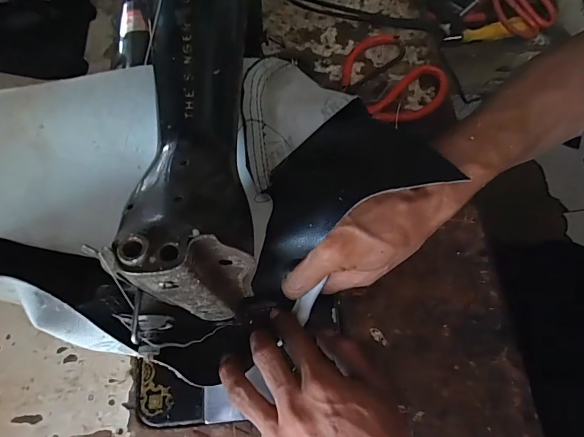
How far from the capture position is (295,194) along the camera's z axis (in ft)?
0.99

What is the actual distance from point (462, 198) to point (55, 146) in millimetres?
312

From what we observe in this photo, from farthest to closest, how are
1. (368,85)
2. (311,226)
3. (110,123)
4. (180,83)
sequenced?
(368,85) > (110,123) > (311,226) > (180,83)

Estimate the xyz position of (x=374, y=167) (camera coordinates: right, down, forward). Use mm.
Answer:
(59, -36, 280)

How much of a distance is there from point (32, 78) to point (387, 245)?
435 mm

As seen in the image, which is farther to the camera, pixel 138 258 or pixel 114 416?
pixel 114 416

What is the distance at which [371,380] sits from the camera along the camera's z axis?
283mm

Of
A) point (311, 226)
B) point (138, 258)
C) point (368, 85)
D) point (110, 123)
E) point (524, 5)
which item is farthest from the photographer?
point (524, 5)

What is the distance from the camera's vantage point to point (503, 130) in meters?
0.29

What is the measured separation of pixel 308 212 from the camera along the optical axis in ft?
0.93

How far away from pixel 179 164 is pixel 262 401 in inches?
6.89

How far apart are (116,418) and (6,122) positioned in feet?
0.82

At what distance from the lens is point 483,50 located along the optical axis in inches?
22.01

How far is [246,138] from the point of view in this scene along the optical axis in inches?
11.46

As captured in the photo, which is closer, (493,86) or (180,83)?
(180,83)

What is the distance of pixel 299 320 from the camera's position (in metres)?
0.32

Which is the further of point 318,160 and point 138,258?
point 318,160

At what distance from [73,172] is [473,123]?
0.32 m

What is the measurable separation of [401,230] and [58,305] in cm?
22.8

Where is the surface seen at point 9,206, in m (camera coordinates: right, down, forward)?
(-0.226, -0.009, 0.321)

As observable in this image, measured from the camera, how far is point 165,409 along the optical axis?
321mm

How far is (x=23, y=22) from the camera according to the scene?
0.45 m

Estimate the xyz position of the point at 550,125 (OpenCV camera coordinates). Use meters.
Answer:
(0.201, -0.072, 0.300)
